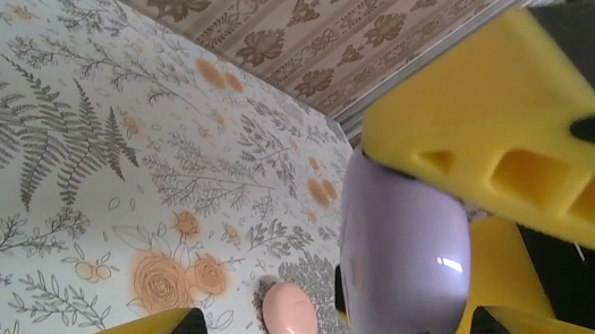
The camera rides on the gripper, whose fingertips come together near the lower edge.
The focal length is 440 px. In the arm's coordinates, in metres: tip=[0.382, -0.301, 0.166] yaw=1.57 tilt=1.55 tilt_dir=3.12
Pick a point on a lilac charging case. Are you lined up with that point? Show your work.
Lilac charging case: pixel (406, 233)
Going straight down, the gripper lands at: (338, 327)
Error right in the image ≈ -0.013 m (measured in the arm's xy plane; from this camera angle, the point appears right of the landing spot)
Error up in the image ≈ -0.004 m
Image right, in the arm's axes = (cos(yaw), sin(yaw)) = (cos(1.57), sin(1.57)) = (0.001, 1.000)
Image up, in the arm's axes = (-sin(yaw), cos(yaw)) = (-1.000, 0.001)
Move = error right × image right + error up × image up = -0.013 × (0.001, 1.000) + (-0.004) × (-1.000, 0.001) = (0.004, -0.013) m
Goal = tip + move = (0.382, -0.301) + (0.004, -0.013) = (0.386, -0.314) m
Length of the move = √(0.004² + (-0.013)²) = 0.014 m
Lined up (within 0.02 m)? 0.014 < 0.02, so yes
